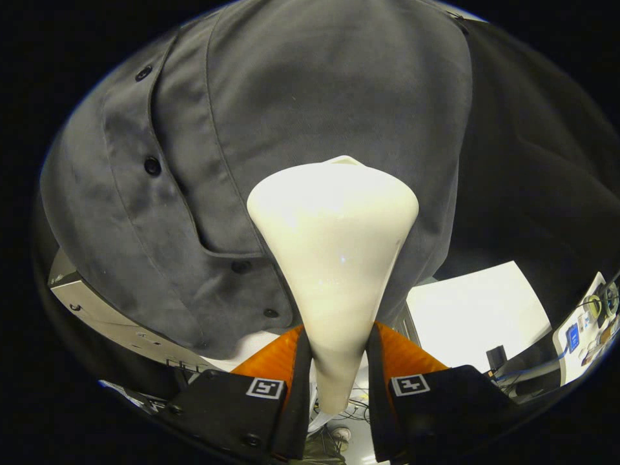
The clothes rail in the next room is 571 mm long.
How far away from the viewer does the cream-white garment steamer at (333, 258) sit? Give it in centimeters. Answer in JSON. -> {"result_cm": 12.0}
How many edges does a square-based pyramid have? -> eight
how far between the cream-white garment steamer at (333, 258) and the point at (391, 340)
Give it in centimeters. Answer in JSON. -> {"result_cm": 6.8}
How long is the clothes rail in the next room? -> 571 mm
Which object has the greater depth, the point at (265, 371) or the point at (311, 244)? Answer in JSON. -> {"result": "point at (311, 244)"}
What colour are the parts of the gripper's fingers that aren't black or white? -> orange
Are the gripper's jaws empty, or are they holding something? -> They are holding something between them.
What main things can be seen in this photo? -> a garment, a smooth flared object, gripper fingers
